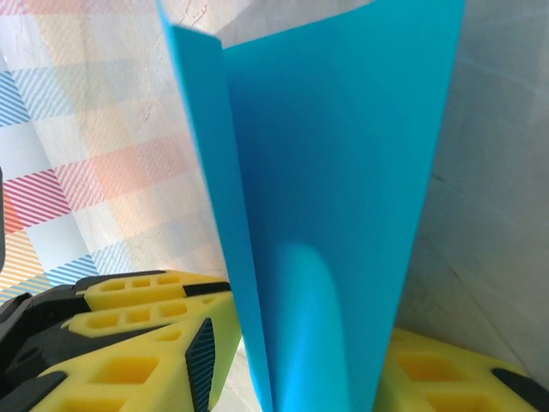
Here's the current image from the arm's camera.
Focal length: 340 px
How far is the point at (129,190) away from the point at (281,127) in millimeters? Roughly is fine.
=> 179 millimeters.
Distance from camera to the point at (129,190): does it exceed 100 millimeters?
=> Yes.
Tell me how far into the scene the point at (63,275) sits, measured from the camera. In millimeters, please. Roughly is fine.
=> 624 millimeters.
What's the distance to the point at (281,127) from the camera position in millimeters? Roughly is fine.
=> 87 millimeters.
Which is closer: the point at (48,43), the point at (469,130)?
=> The point at (469,130).
